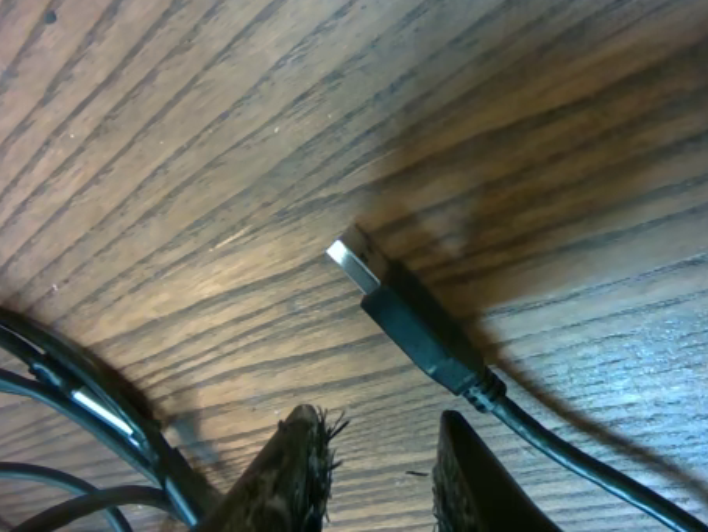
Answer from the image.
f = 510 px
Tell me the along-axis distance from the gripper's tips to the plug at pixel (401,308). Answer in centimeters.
1.8 centimeters or so.

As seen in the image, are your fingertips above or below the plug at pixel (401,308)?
In the image, the fingertips are below the plug at pixel (401,308).

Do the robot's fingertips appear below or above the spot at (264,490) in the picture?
In the picture, the robot's fingertips are above the spot at (264,490).

